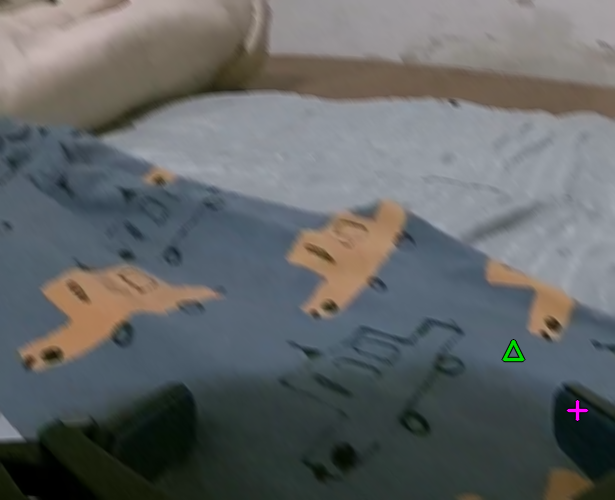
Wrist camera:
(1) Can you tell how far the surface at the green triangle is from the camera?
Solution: 0.199 meters.
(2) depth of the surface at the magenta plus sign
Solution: It's 0.113 meters away.
